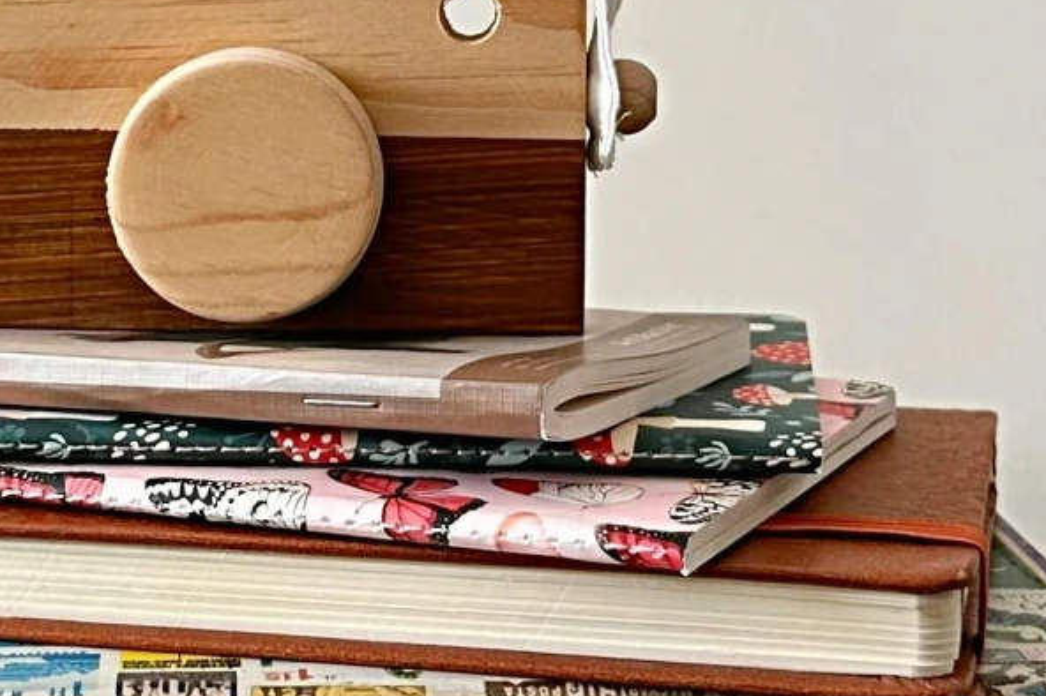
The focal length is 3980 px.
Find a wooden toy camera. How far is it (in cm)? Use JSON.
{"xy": [257, 121], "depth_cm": 57.1}
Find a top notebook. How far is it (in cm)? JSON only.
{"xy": [288, 370], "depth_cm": 55.9}
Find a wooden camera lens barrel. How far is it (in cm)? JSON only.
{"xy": [242, 184], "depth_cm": 57.3}
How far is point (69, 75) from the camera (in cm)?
58.4
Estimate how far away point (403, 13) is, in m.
0.58
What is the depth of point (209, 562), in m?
0.55
